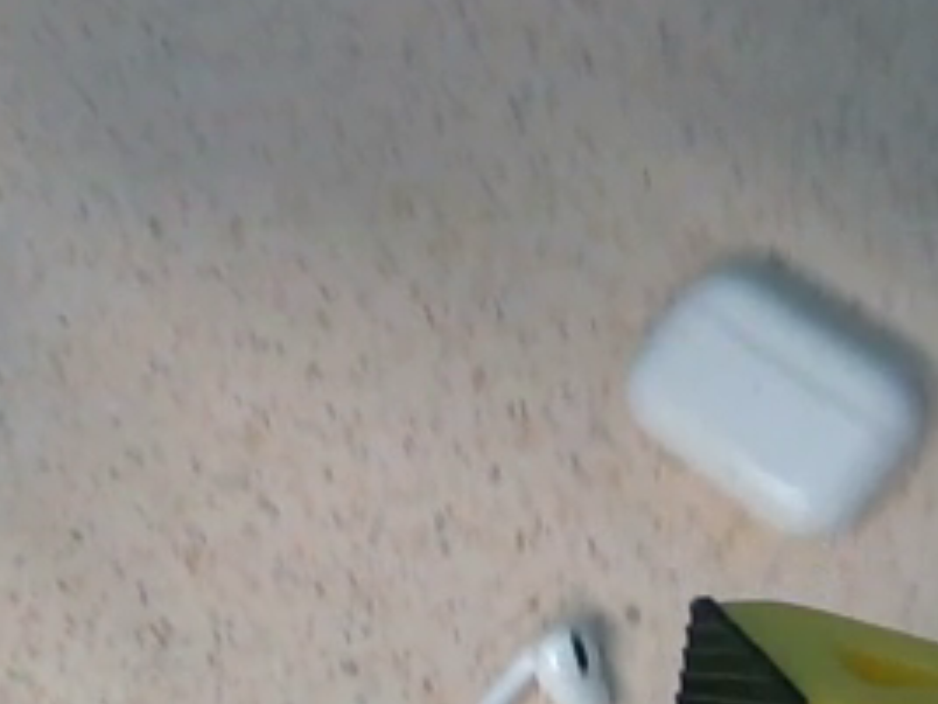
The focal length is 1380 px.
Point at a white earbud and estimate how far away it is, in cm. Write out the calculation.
Pixel: (558, 663)
Endpoints: (503, 673), (608, 676)
Apparent span = sqrt((608 - 503)^2 + (676 - 673)^2) = 105 px
Physical span ≈ 2.5 cm
Depth = focal length * physical span / apparent span = 1380 * 2.5 / 105 = 32.9 cm
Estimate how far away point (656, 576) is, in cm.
31.2
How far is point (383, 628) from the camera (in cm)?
33.5
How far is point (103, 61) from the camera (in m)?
0.451
